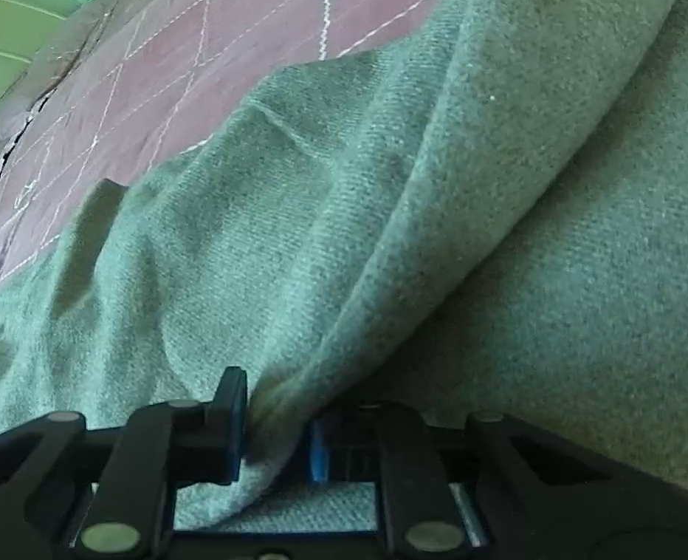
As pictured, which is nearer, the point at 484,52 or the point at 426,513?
the point at 426,513

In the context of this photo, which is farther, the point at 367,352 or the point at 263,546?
the point at 367,352

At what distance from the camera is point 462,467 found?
0.291 feet

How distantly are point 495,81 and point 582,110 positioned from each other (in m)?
0.02

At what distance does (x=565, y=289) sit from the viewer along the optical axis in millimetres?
120

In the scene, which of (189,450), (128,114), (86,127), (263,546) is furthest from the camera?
(86,127)

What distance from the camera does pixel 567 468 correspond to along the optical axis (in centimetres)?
7.9

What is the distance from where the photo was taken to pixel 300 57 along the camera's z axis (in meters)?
0.33

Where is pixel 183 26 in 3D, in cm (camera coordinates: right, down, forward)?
(-17.0, -27.5, 54.0)

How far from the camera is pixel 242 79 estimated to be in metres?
0.36

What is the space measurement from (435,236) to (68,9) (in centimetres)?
214.1

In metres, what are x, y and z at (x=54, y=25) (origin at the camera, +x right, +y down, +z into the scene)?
(-0.966, -0.864, 1.553)

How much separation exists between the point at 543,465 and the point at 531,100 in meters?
0.08

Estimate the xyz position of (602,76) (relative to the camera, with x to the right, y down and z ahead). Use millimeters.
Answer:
(65, -48, 119)

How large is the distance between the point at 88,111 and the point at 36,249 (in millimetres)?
233

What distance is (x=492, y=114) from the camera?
0.12m

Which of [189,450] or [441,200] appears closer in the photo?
[189,450]

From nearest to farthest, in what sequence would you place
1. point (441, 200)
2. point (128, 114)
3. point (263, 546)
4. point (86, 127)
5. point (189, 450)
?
1. point (263, 546)
2. point (189, 450)
3. point (441, 200)
4. point (128, 114)
5. point (86, 127)

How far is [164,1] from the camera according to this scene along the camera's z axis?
2.139 feet

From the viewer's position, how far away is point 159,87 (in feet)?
1.57

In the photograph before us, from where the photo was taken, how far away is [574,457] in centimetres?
7.9

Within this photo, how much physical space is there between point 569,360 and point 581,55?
72 millimetres

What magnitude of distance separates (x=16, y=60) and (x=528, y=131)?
174.0 cm
